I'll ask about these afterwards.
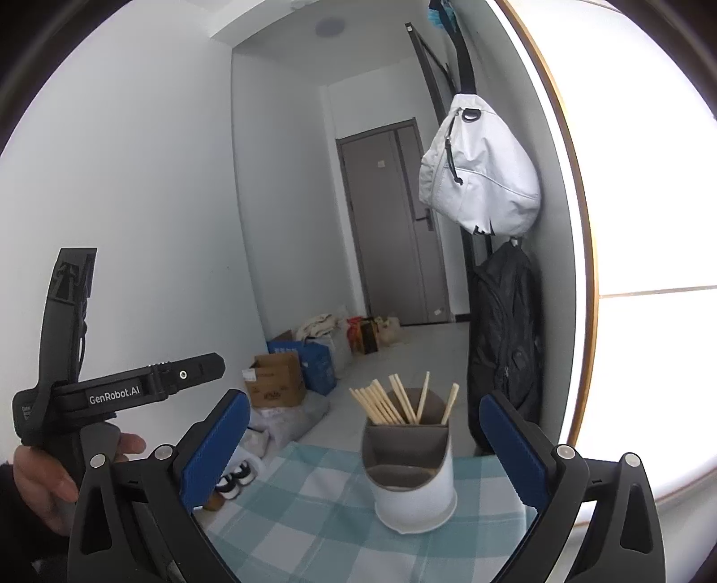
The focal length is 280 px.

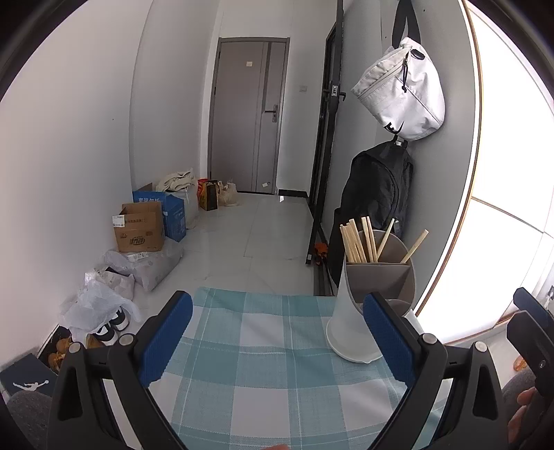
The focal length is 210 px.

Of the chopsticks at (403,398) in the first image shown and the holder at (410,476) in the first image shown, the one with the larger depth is the chopsticks.
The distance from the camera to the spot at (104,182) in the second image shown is 2.6 feet.
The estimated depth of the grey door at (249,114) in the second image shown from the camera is 7.0 feet.
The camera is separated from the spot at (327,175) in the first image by 7.9 feet.
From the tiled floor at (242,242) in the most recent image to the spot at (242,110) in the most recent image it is 5.4 feet.
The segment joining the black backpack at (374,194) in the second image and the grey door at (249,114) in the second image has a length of 7.1 feet.
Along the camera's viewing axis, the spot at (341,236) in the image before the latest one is 8.4 feet out.
